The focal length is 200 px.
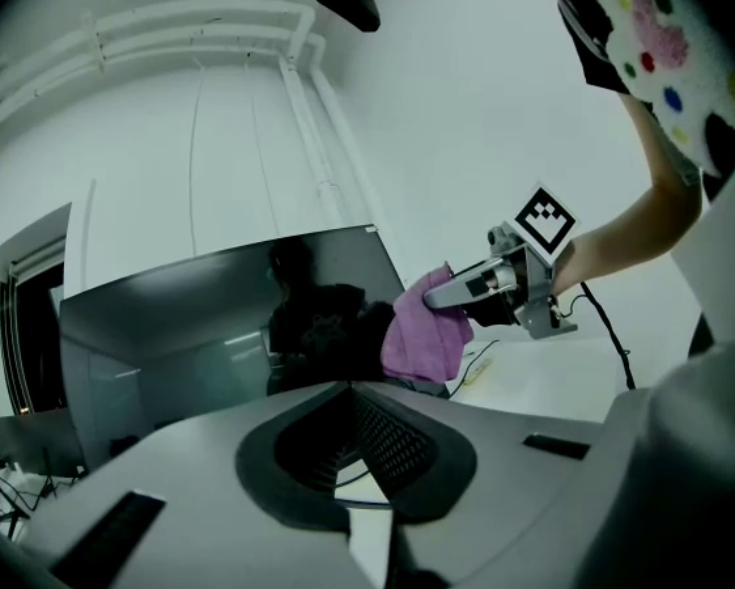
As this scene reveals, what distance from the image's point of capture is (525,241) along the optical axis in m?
0.167

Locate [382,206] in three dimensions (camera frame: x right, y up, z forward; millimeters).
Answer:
(72, 402, 850)

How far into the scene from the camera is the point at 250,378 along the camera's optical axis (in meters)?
0.233

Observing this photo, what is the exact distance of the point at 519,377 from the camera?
1.538ft

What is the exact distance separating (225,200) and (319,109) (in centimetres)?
84.1

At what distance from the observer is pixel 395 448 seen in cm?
7.4

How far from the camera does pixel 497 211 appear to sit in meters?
0.652

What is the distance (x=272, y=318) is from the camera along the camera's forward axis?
0.268 metres

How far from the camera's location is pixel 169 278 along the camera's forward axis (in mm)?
213

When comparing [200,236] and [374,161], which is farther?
[374,161]

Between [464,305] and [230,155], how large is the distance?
1014 millimetres

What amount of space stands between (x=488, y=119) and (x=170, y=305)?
1096 millimetres

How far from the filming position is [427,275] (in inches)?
10.33

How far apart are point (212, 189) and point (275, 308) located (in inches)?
27.62

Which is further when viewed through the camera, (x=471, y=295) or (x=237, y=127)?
(x=237, y=127)

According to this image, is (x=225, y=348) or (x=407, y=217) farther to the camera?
(x=407, y=217)

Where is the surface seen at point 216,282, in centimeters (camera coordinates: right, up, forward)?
(-22.2, 1.6, 24.5)

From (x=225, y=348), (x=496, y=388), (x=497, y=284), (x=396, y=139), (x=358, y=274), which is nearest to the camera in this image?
(x=497, y=284)

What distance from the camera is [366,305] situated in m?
0.333

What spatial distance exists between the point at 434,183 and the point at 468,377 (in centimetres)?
79.1

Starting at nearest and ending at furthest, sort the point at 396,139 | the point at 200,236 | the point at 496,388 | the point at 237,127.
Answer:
the point at 496,388
the point at 200,236
the point at 237,127
the point at 396,139

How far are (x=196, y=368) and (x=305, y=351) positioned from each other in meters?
0.155

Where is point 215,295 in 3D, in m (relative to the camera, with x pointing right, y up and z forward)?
(-0.220, -0.003, 0.240)
